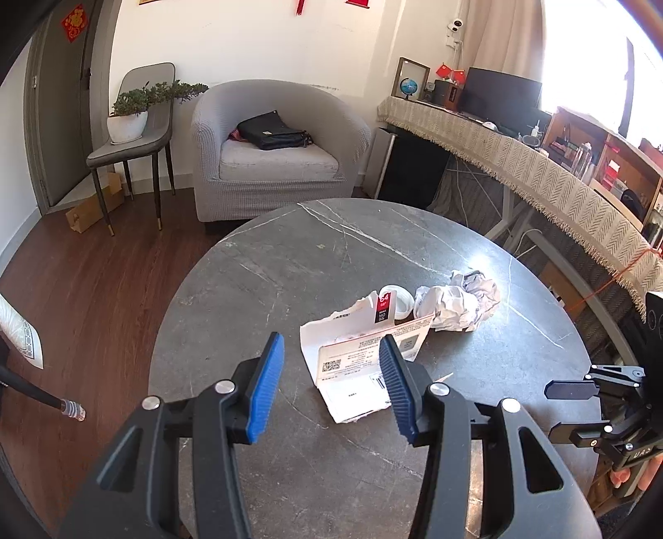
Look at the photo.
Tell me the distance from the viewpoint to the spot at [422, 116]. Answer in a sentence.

The range from the camera to the spot at [422, 116] is 108.2 centimeters.

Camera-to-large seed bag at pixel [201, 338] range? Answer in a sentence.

I don't see any large seed bag in this image.

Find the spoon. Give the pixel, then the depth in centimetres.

This image doesn't seem to have a spoon in it.

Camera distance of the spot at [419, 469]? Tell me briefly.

The spot at [419, 469] sits 11.2 centimeters from the camera.

